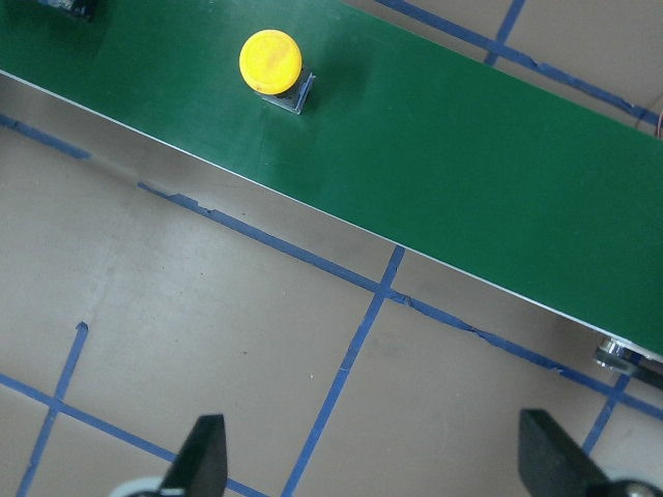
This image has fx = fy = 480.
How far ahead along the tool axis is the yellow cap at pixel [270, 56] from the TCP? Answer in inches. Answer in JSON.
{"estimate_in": 7.0}
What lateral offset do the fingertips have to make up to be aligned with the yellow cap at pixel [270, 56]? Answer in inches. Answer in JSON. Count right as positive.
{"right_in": -2.1}
